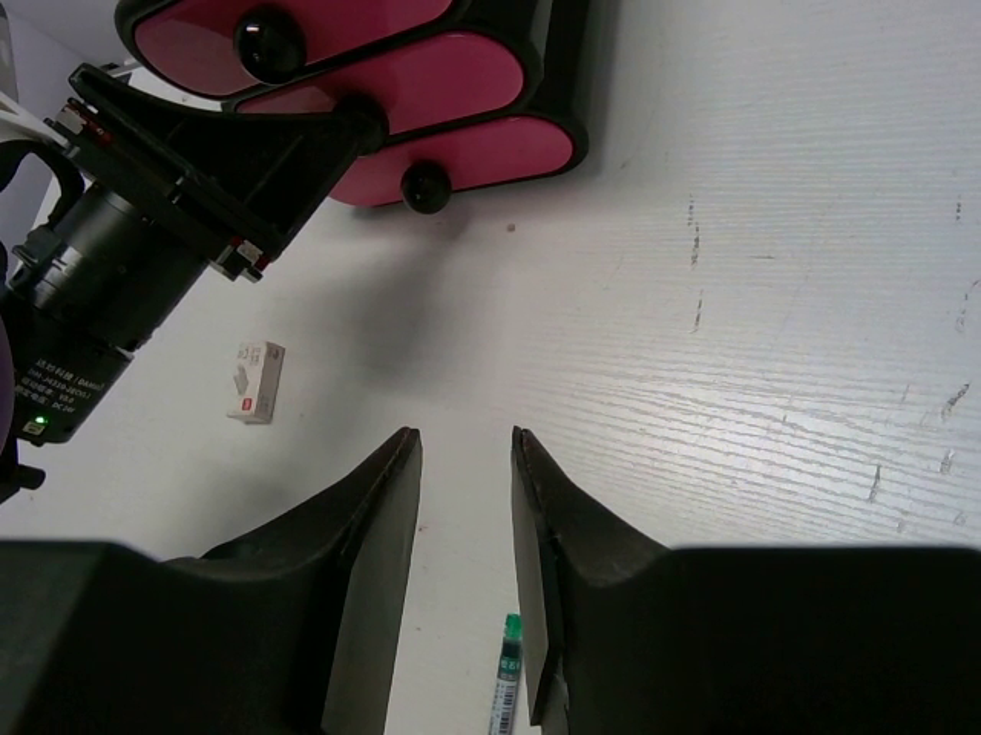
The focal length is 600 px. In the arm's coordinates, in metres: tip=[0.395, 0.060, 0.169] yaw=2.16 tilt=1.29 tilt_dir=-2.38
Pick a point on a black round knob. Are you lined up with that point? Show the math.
Black round knob: pixel (426, 187)
Where the gripper would land if lowered vertically: (644, 516)
Error right in the image ≈ -0.099 m
Error up in the image ≈ 0.188 m
Image right, in the arm's axes = (cos(yaw), sin(yaw)) = (cos(2.16), sin(2.16)) = (-0.556, 0.831)
Image up, in the arm's axes = (-sin(yaw), cos(yaw)) = (-0.831, -0.556)
Move = error right * image right + error up * image up = -0.099 * (-0.556, 0.831) + 0.188 * (-0.831, -0.556) = (-0.101, -0.187) m
Goal = tip + move = (0.395, 0.060) + (-0.101, -0.187) = (0.294, -0.127) m
Distance to move = sqrt((-0.101)^2 + (-0.187)^2) = 0.213 m
Lined up (within 0.02 m)? 0.213 >= 0.02, so no
